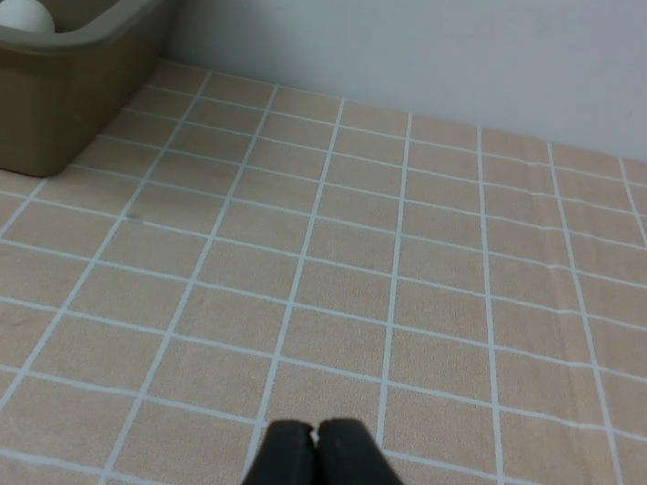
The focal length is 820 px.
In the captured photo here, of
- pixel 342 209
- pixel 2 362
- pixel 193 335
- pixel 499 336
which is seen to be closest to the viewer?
pixel 2 362

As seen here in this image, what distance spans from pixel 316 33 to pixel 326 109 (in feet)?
0.175

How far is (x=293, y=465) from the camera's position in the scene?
0.098 m

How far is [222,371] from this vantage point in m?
0.343

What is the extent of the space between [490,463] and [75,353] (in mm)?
174

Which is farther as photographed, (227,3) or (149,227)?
(227,3)

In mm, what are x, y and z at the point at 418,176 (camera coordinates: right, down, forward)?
(59, -41, 517)

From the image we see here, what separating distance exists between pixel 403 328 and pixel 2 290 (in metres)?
0.183

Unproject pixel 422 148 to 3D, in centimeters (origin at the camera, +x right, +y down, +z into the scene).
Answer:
(6.5, -6.2, 55.1)

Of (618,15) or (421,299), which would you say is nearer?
(421,299)

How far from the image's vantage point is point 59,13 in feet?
1.877

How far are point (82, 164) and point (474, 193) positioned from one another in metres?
0.234

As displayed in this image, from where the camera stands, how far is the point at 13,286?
36.4cm

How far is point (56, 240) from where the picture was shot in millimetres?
398

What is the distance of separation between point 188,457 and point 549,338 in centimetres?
19.0

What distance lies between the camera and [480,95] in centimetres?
58.4

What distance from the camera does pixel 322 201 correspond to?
472mm

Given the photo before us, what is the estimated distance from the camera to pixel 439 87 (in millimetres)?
585

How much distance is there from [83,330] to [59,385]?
0.112 ft

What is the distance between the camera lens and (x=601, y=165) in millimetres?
575

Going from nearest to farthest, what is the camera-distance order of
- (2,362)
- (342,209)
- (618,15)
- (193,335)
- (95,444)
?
(95,444), (2,362), (193,335), (342,209), (618,15)

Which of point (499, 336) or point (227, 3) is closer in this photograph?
point (499, 336)

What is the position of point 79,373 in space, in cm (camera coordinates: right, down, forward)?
(-9.8, 5.3, 32.8)
